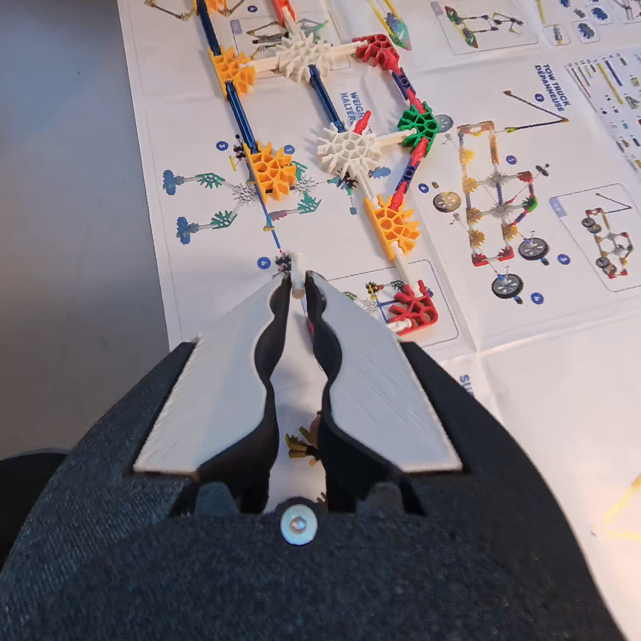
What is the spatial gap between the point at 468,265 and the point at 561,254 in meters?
0.057

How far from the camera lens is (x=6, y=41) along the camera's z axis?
0.183m

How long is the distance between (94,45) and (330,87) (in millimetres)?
148

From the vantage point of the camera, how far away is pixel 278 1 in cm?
21.3

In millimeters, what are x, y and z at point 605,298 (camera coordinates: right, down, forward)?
(156, -13, 191)

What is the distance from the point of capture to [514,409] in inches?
6.56

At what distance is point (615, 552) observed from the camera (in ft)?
0.506

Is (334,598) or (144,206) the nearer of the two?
(334,598)

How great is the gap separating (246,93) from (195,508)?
223 mm

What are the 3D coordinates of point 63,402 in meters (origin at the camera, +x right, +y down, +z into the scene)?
(-0.112, 0.035, 0.138)

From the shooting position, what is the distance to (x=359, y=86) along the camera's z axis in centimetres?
21.1

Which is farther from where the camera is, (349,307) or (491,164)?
(491,164)

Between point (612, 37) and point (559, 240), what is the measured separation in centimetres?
19.4

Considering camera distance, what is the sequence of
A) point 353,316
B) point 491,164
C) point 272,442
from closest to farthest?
point 272,442 < point 353,316 < point 491,164

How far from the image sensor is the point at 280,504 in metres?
0.141

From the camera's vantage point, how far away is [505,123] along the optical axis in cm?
21.8

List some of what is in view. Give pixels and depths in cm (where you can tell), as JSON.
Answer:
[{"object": "short white rod", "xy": [296, 272]}, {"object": "big printed instruction sheet", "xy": [548, 385], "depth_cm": 17.2}, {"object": "red corner connector", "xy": [416, 306], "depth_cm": 17.1}]

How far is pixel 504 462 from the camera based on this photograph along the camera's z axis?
68 mm
